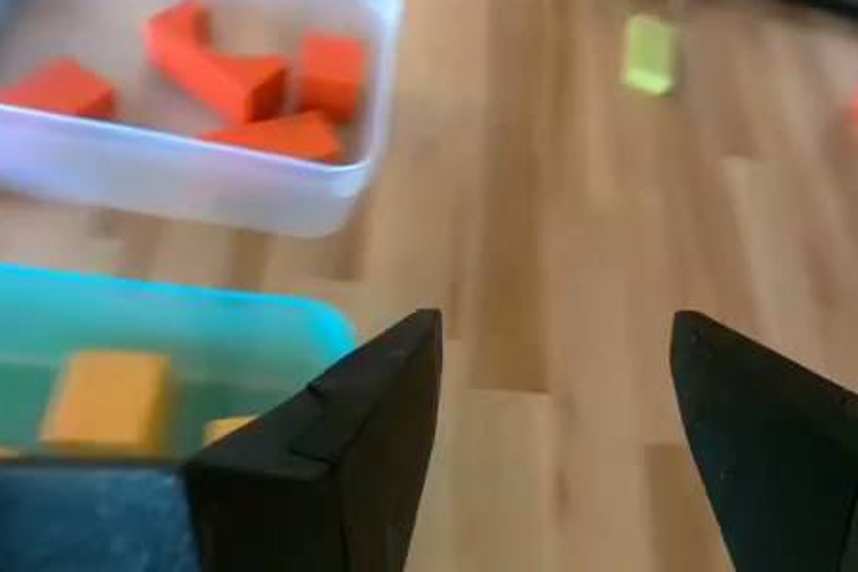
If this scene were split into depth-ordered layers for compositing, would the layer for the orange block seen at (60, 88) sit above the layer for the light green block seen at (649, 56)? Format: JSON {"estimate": "yes"}
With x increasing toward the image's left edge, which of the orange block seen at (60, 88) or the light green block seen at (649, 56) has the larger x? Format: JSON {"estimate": "the orange block"}
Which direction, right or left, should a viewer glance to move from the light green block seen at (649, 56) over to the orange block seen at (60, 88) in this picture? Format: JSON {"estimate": "left"}
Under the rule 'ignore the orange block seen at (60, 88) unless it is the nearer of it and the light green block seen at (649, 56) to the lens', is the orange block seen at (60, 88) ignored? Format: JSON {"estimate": "no"}
